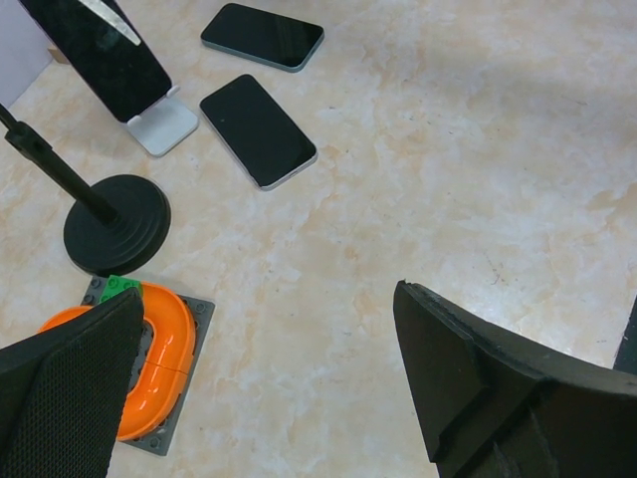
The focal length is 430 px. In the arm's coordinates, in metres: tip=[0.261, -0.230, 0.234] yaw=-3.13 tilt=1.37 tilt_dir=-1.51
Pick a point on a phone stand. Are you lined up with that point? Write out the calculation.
Phone stand: pixel (118, 216)
Where the gripper would land if it went straight down: (336, 393)
Error right in the picture ≈ -0.203 m
Error up in the picture ≈ 0.168 m
Picture right, in the arm's axes = (cos(yaw), sin(yaw)) = (cos(-3.13), sin(-3.13)) = (-1.000, -0.012)
Picture up, in the arm's axes = (-sin(yaw), cos(yaw)) = (0.012, -1.000)
Move = error right × picture right + error up × picture up = -0.203 × (-1.000, -0.012) + 0.168 × (0.012, -1.000) = (0.205, -0.166) m
Target = tip + move = (0.261, -0.230) + (0.205, -0.166) = (0.466, -0.396) m
Distance to move = √(0.205² + (-0.166)²) = 0.264 m
Lined up (within 0.02 m)? 0.264 ≥ 0.02, so no
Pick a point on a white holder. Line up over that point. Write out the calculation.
White holder: pixel (165, 123)
Where the gripper would land if it went straight down: (336, 393)
Error right in the picture ≈ -0.171 m
Error up in the picture ≈ 0.290 m
Picture right, in the arm's axes = (cos(yaw), sin(yaw)) = (cos(-3.13), sin(-3.13)) = (-1.000, -0.012)
Picture up, in the arm's axes = (-sin(yaw), cos(yaw)) = (0.012, -1.000)
Move = error right × picture right + error up × picture up = -0.171 × (-1.000, -0.012) + 0.290 × (0.012, -1.000) = (0.174, -0.288) m
Target = tip + move = (0.261, -0.230) + (0.174, -0.288) = (0.435, -0.518) m
Distance to move = √(0.174² + (-0.288)²) = 0.336 m
Lined up before moving (within 0.02 m)? 0.336 ≥ 0.02, so no
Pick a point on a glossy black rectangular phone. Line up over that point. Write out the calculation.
Glossy black rectangular phone: pixel (115, 64)
Where the gripper would land if it went straight down: (336, 393)
Error right in the picture ≈ -0.186 m
Error up in the picture ≈ 0.296 m
Picture right, in the arm's axes = (cos(yaw), sin(yaw)) = (cos(-3.13), sin(-3.13)) = (-1.000, -0.012)
Picture up, in the arm's axes = (-sin(yaw), cos(yaw)) = (0.012, -1.000)
Move = error right × picture right + error up × picture up = -0.186 × (-1.000, -0.012) + 0.296 × (0.012, -1.000) = (0.190, -0.294) m
Target = tip + move = (0.261, -0.230) + (0.190, -0.294) = (0.451, -0.524) m
Distance to move = √(0.190² + (-0.294)²) = 0.350 m
Lined up before moving (within 0.02 m)? 0.350 ≥ 0.02, so no
